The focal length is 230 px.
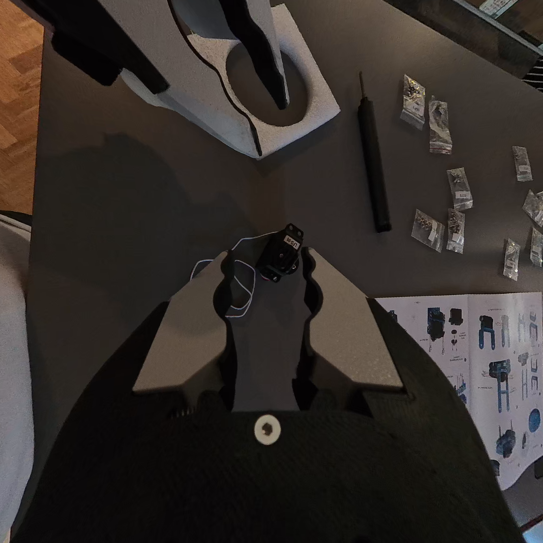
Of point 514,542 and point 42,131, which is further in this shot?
point 42,131

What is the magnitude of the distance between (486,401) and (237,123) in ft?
1.58

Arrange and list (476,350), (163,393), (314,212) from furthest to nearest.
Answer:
(476,350) > (314,212) > (163,393)

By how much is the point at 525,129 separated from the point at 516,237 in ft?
0.65

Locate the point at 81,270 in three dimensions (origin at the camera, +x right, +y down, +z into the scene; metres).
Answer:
(-0.152, -0.001, 0.182)

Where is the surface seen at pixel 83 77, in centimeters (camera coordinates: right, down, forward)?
(-15.2, -15.7, 18.4)

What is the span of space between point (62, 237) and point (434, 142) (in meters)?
0.45

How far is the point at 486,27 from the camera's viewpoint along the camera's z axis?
2116 millimetres

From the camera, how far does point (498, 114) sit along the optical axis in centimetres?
37.6

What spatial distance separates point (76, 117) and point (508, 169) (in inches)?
23.21

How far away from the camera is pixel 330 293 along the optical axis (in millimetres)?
97

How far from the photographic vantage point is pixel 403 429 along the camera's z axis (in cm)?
5.4

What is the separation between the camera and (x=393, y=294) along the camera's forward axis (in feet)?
0.96

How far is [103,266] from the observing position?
18.7cm

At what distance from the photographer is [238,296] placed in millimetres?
225

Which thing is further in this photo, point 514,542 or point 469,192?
point 469,192

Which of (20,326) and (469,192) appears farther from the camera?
(469,192)

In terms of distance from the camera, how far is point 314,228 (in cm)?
25.5

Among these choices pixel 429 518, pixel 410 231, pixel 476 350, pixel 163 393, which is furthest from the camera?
pixel 476 350

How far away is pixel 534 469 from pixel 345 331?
24.34 inches

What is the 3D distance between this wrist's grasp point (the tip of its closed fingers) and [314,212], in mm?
125

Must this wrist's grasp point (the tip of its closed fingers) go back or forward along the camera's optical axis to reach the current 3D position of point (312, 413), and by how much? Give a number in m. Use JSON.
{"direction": "back", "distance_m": 0.100}

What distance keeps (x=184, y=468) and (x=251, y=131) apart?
146 millimetres

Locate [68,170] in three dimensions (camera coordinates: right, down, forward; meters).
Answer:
(-0.160, -0.080, 0.180)

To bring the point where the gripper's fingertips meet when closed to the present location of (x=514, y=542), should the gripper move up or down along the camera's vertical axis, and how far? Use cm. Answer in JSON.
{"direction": "down", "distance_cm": 6.0}

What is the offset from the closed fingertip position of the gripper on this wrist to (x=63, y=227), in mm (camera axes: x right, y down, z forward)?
(-161, -21, 25)

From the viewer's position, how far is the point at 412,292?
0.998ft
